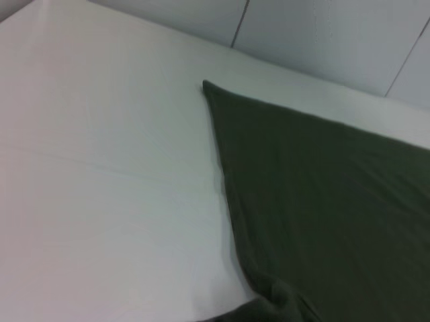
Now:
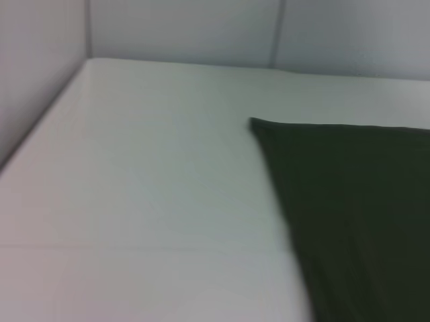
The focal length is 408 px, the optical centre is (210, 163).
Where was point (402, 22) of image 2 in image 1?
[357, 32]
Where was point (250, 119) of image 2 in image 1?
[203, 81]
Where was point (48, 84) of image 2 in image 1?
[0, 1]
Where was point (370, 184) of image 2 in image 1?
[301, 158]
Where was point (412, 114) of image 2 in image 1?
[349, 114]
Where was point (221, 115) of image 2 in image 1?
[175, 73]
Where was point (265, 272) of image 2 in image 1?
[194, 204]
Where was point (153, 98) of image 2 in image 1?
[109, 43]
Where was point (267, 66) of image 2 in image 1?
[227, 44]
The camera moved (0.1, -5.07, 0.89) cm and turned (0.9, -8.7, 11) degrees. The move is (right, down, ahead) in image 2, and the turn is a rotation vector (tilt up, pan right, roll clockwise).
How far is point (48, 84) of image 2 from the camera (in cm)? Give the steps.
Match in image 1: (0, 1)
Lens distortion: small
With the camera's turn undone = (0, 1) rotated by (-0.9, 8.7, -11) degrees = (50, 53)
Disparity in y = 53 − 84 = -31 px
Pixels from centre = 53 − 163 = -110 px
Depth = (focal length × move down − pixels from centre × move ahead) ÷ disparity = (408 × (-5.07) − (-110) × 0.89) ÷ (-31) = (-2068.56 − (-97.9)) ÷ (-31) = -1970.66 ÷ (-31) = 63.6 cm
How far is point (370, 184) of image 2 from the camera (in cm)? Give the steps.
Match in image 1: (301, 158)
Lens distortion: small
With the camera's turn undone = (301, 158) rotated by (-0.9, 8.7, -11) degrees = (366, 140)
Disparity in y = 140 − 184 = -44 px
Pixels from centre = 140 − 163 = -23 px
Depth = (focal length × move down − pixels from centre × move ahead) ÷ disparity = (408 × (-5.07) − (-23) × 0.89) ÷ (-44) = (-2068.56 − (-20.47)) ÷ (-44) = -2048.09 ÷ (-44) = 46.5 cm
